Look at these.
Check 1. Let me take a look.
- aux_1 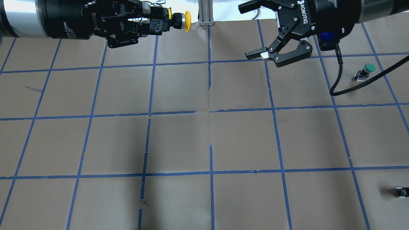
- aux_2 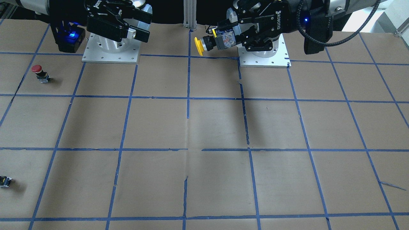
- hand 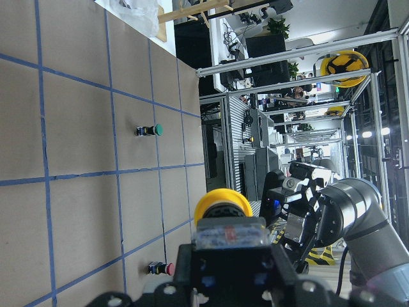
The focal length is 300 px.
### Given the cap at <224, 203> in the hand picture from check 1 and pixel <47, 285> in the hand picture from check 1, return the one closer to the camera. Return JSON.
{"estimate": "cap at <224, 203> in the hand picture from check 1"}

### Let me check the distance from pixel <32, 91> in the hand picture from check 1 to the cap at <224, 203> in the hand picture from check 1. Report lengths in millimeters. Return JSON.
{"estimate_mm": 592}

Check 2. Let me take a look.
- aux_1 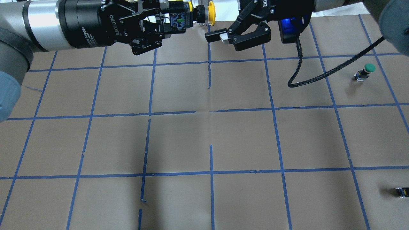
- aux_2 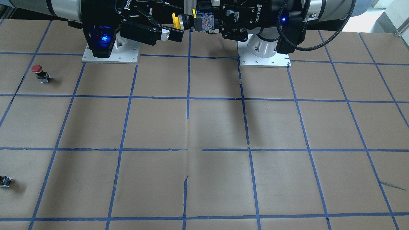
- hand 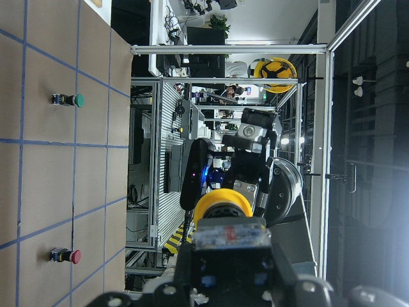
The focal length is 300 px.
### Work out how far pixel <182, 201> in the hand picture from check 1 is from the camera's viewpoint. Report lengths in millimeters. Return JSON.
{"estimate_mm": 1245}

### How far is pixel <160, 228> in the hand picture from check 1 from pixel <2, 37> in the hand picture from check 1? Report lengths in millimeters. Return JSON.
{"estimate_mm": 733}

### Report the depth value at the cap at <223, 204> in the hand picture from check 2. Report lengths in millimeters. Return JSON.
{"estimate_mm": 178}

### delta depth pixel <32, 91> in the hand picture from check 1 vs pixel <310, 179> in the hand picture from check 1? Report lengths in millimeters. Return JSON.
{"estimate_mm": 299}

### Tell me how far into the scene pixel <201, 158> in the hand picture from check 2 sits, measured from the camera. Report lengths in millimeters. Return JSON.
{"estimate_mm": 329}

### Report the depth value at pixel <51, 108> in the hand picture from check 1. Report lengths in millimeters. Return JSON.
{"estimate_mm": 654}

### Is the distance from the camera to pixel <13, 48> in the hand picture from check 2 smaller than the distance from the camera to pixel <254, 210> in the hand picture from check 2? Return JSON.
{"estimate": false}

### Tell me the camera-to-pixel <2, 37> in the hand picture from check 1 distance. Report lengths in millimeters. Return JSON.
{"estimate_mm": 559}

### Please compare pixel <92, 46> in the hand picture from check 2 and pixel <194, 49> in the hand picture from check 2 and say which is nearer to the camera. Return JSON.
{"estimate": "pixel <92, 46> in the hand picture from check 2"}

